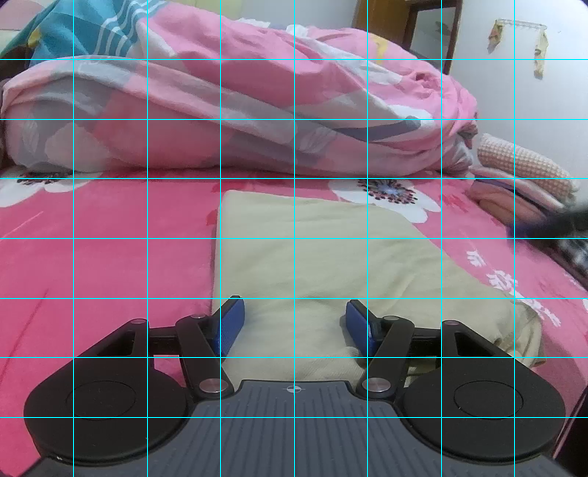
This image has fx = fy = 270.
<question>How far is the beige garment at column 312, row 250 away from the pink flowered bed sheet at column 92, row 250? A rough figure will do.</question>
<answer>8 inches</answer>
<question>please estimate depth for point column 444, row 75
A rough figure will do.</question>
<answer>27 inches</answer>
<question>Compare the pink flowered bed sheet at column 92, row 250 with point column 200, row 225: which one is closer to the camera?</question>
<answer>The pink flowered bed sheet at column 92, row 250</answer>
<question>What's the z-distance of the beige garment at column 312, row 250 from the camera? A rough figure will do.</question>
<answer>8 inches</answer>
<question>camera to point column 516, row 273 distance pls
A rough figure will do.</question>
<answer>13 inches</answer>
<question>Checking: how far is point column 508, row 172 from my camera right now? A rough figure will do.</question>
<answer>21 inches</answer>
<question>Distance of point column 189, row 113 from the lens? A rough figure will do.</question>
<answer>13 inches</answer>
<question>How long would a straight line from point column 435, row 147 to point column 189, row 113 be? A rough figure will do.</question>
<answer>23 inches</answer>
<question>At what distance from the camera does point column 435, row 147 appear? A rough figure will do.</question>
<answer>25 inches</answer>
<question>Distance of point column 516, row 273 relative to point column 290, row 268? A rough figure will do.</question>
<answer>15 inches</answer>
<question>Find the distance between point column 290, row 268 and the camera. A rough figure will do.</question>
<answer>7 inches</answer>
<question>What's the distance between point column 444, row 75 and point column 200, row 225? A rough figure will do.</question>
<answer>35 inches</answer>
